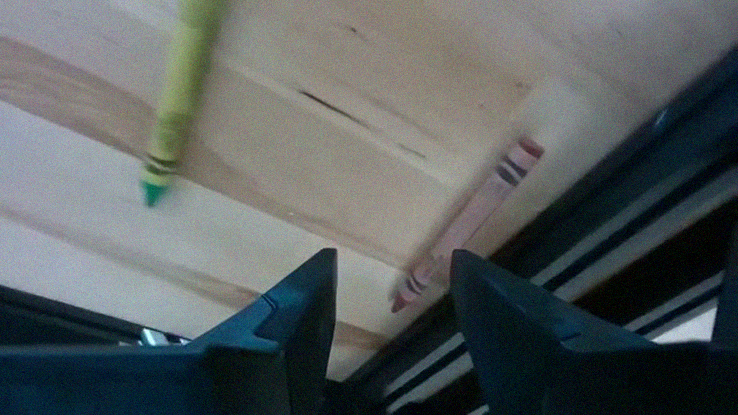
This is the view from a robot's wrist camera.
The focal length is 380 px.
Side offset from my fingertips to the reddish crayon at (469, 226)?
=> Close to 1.3 in right.
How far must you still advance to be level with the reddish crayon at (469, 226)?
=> About 1.9 in.
